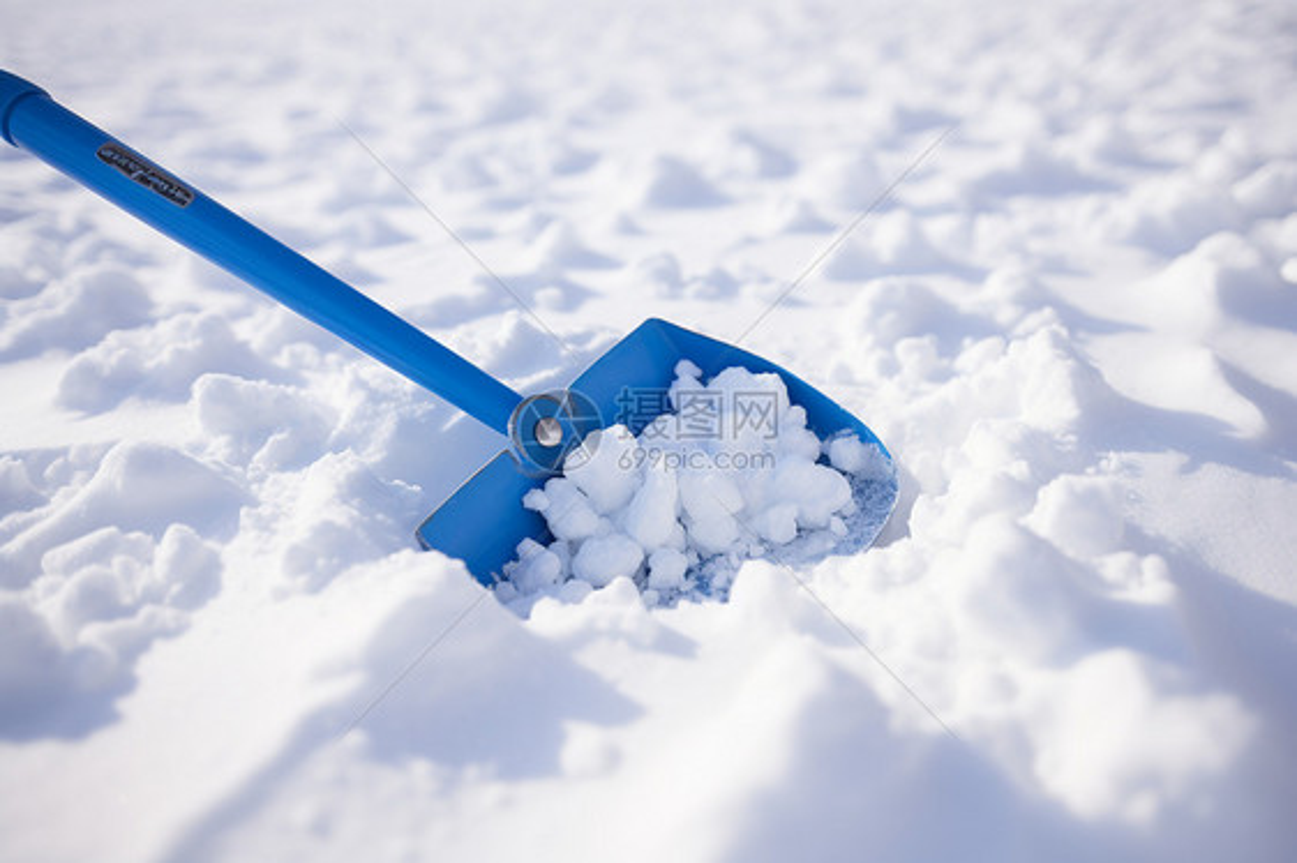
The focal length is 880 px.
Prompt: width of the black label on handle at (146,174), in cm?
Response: 1.4 cm

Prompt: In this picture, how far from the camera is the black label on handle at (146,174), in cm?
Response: 52.2 cm

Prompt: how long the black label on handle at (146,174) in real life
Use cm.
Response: 6.3 cm

